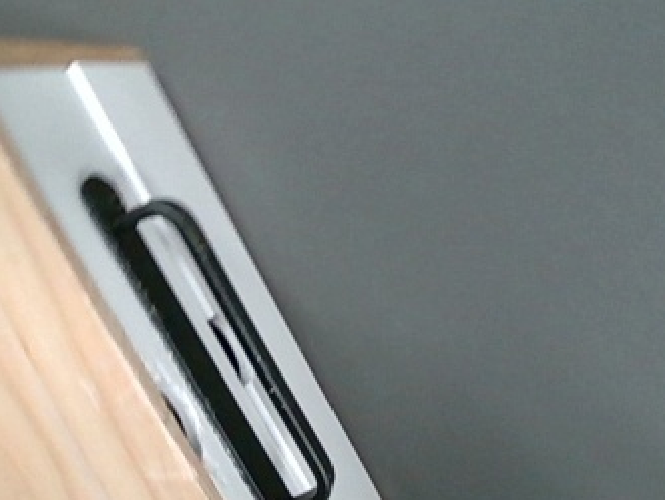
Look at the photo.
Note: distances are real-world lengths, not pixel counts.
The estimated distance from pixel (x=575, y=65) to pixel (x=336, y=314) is 0.213 m.
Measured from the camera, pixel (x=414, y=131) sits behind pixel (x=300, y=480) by 0.084 m.
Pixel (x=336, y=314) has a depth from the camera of 0.512 m.
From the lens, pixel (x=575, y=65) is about 0.462 m away.
